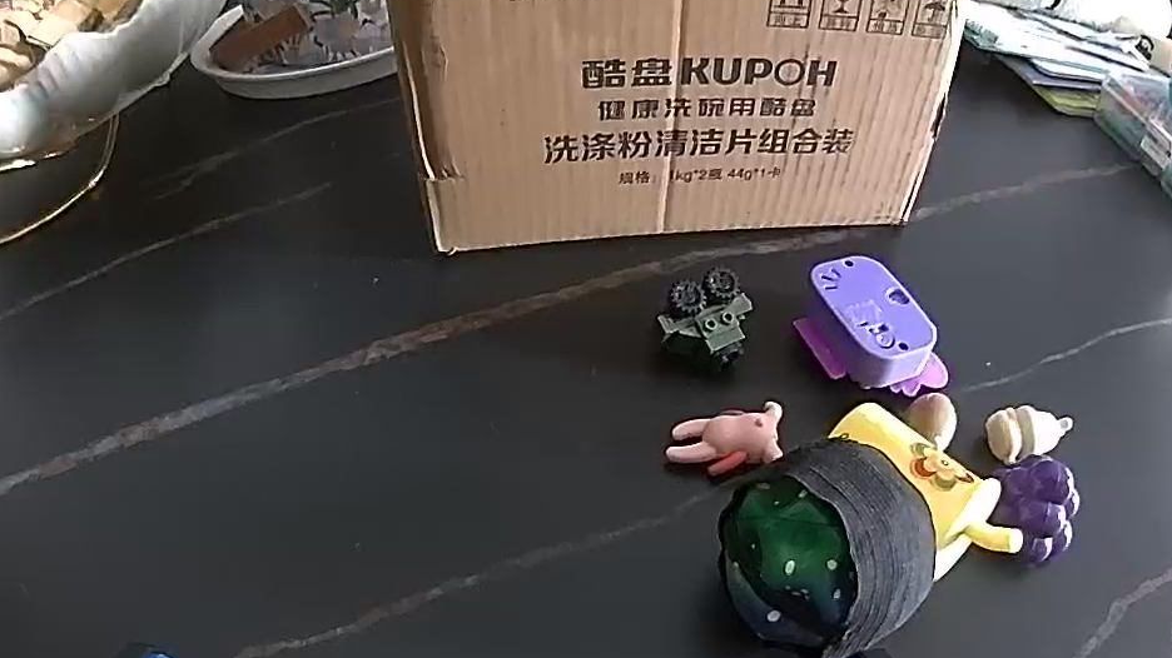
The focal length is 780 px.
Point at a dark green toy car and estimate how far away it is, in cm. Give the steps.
Location: (704, 314)
Endpoints: (689, 361), (726, 269)
Apparent size = √((726 − 689)² + (361 − 269)²) = 99 px
Real size ≈ 3.9 cm
Distance = focal length × real size / apparent size = 780 × 3.9 / 99 = 30.7 cm
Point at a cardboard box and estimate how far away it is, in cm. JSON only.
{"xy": [627, 38], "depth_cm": 25.9}
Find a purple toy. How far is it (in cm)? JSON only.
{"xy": [864, 325], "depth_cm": 26.9}
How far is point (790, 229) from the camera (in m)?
0.345
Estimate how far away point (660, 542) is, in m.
0.253
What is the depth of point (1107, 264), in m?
0.321
